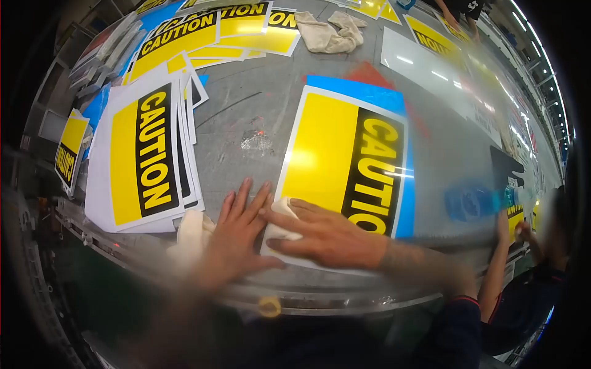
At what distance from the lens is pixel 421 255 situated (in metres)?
0.248

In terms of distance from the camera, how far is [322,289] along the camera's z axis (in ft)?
1.024

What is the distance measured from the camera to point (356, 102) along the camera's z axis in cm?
36.3

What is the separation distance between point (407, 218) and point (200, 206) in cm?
41.6

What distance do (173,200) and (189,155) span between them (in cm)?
9.8

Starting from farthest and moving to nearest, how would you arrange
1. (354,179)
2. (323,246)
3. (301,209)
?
(354,179), (301,209), (323,246)

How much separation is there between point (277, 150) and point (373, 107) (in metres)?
0.234

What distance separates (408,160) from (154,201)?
554 millimetres

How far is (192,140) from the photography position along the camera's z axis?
350 mm

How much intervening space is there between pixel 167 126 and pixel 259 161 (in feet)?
0.780

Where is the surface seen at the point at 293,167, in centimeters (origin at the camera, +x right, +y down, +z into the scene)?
(0.6, -3.4, 34.1)

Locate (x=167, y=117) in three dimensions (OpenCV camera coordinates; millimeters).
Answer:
(-284, -160, 351)

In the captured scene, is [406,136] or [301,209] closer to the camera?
[301,209]

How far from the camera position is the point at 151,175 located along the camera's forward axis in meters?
0.336

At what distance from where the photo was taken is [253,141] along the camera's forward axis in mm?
357

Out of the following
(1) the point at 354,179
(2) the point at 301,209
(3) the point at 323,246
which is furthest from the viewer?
(1) the point at 354,179

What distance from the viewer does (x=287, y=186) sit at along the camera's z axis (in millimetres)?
338

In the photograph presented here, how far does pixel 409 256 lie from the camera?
9.91 inches

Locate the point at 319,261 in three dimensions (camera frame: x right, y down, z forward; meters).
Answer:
(0.045, 0.114, 0.269)

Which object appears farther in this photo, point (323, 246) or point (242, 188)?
point (242, 188)

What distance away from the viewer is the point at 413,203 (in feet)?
1.116

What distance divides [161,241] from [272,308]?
0.269 meters
